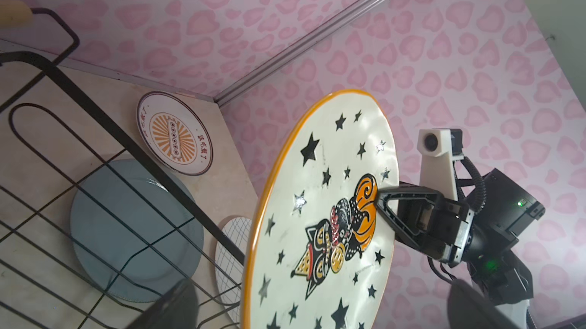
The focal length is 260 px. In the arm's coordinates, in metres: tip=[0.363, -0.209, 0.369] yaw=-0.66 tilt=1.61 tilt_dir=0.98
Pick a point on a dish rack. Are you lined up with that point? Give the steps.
Dish rack: pixel (39, 316)
Where the gripper would land if lowered vertically: below the picture
Offset right in the picture ≈ 0.004 m
Offset up in the picture ≈ 0.130 m
Picture right, in the arm's axes = (cos(yaw), sin(yaw)) = (cos(-0.66), sin(-0.66)) = (0.790, -0.613)
Picture up, in the arm's axes = (-sin(yaw), cos(yaw)) = (0.613, 0.790)
Move = offset right * picture right + offset up * picture up = 0.004 * (0.790, -0.613) + 0.130 * (0.613, 0.790) = (0.083, 0.100) m
New position = tip + move = (0.363, -0.209) + (0.083, 0.100) = (0.446, -0.109) m
Length of the move = sqrt(0.083^2 + 0.100^2) = 0.130 m
Lined up (within 0.02 m)? 0.130 >= 0.02, so no
